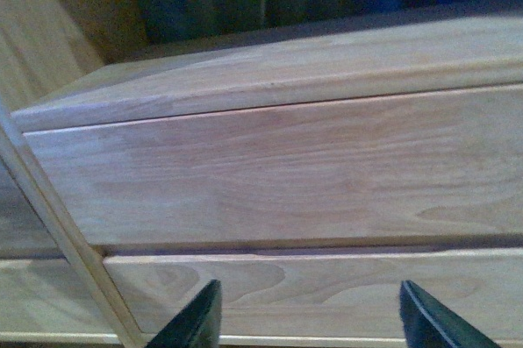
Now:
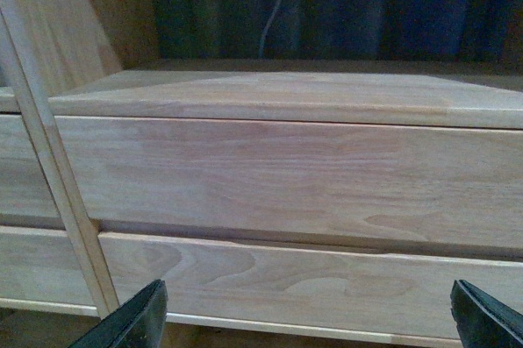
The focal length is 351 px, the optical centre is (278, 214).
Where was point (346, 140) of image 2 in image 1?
[387, 118]
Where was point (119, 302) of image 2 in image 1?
[141, 328]
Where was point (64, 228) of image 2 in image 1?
[64, 257]
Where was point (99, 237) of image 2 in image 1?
[104, 263]
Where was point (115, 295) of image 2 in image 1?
[134, 322]
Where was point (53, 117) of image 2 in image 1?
[22, 134]
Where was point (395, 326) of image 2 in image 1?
hidden
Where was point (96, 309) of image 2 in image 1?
[116, 337]
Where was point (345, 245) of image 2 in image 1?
[392, 246]
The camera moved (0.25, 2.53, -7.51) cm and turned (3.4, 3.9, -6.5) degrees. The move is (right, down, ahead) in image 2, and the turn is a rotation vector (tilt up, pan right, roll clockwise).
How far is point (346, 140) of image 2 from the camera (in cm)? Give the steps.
Same point in image 1: (387, 118)
Lens distortion: small
Without the rotation = (387, 118) rotated by (-3.4, -3.9, 6.5) degrees = (369, 153)
Disparity in x = 369 - 346 = 23 px
Pixels from centre = 369 - 278 = 91 px
Depth = (focal length × move right - pixels from centre × move ahead) / disparity = (351 × 0.25 - 91 × (-7.51)) / 23 = (87.75 - (-683.41)) / 23 = 771.16 / 23 = 33.5 cm
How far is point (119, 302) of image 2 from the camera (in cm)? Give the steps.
Same point in image 1: (141, 328)
Lens distortion: small
Without the rotation = (141, 328) rotated by (-3.4, -3.9, 6.5) degrees = (95, 337)
Disparity in y = 337 - 302 = 35 px
Pixels from centre = 337 - 214 = 123 px
Depth = (focal length × move down - pixels from centre × move ahead) / disparity = (351 × 2.53 - 123 × (-7.51)) / 35 = (888.03 - (-923.73)) / 35 = 1811.76 / 35 = 51.8 cm
